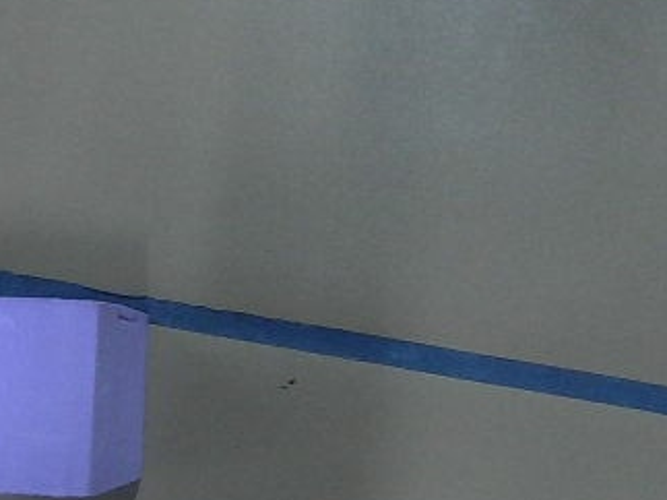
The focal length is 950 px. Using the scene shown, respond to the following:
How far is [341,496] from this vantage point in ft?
1.104

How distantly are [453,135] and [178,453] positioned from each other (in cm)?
15.3

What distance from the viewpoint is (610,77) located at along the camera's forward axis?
35.1 centimetres

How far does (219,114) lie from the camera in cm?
35.7

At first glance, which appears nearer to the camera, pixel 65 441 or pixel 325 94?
pixel 65 441

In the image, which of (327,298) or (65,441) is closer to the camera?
(65,441)

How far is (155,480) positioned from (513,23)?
21.1cm

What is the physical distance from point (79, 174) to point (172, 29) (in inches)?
2.52

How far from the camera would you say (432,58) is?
0.356 meters

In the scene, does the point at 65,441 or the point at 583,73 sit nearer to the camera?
the point at 65,441

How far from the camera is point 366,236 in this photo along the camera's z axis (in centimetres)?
34.9

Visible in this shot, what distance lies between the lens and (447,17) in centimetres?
35.8

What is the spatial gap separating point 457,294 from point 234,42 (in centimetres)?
12.5

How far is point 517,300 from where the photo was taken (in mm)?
343

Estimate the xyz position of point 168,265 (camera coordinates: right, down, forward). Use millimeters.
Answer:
(-60, 6, 351)

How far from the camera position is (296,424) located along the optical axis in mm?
341

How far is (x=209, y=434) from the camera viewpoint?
342 millimetres

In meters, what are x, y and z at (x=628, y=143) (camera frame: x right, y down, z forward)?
(0.107, -0.038, 0.348)

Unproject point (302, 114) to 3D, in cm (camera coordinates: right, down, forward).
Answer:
(-1.1, -5.0, 35.6)

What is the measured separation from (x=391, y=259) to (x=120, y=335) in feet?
0.328

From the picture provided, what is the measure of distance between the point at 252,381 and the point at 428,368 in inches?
2.50
